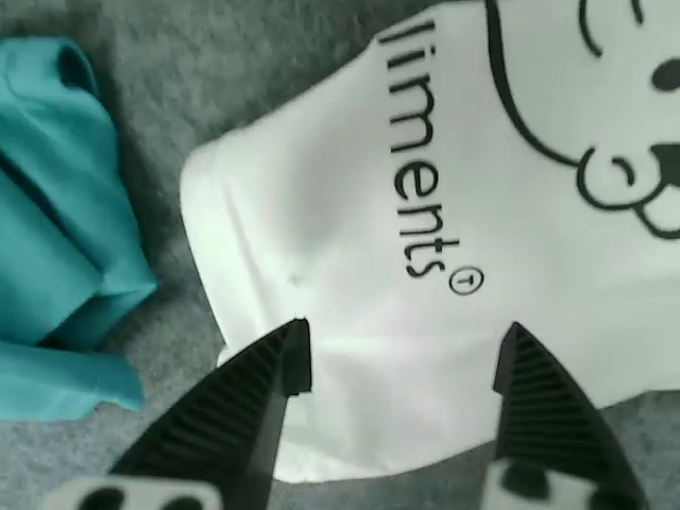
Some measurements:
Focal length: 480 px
farthest of the spot at pixel 653,126 and the spot at pixel 283,477 ... spot at pixel 283,477
farthest of the spot at pixel 147,118 and the spot at pixel 598,384 ... spot at pixel 598,384
3D dist the spot at pixel 455,149 to the spot at pixel 283,477 (cm) ... 15.3
